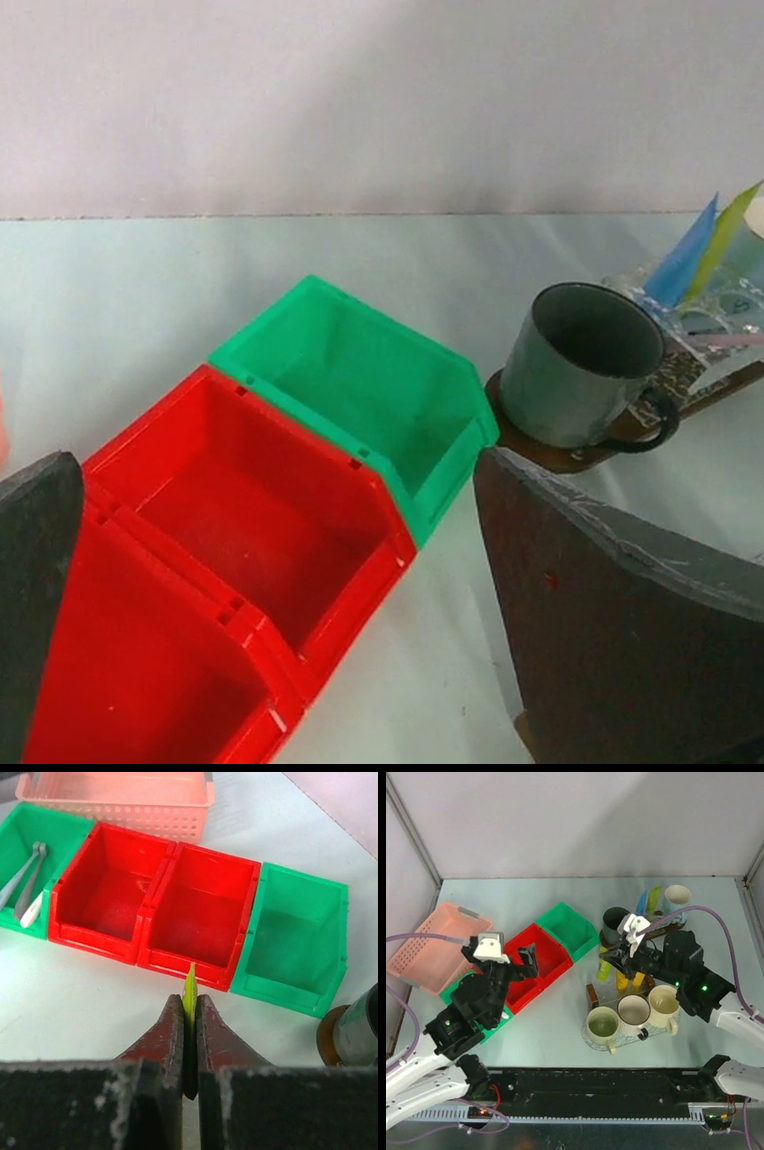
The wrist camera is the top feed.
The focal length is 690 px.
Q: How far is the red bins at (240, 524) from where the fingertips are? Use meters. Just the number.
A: 0.331
